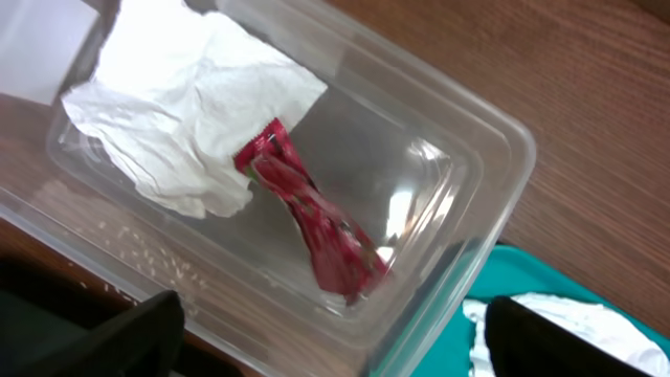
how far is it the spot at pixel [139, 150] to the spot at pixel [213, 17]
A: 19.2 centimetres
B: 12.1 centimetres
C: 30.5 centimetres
B
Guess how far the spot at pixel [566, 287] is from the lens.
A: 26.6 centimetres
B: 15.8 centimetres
A
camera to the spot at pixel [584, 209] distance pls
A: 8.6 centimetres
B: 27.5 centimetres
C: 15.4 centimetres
B
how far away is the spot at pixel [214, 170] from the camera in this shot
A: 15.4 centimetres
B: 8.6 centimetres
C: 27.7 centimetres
C
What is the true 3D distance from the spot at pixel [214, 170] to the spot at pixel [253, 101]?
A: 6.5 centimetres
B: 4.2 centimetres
A
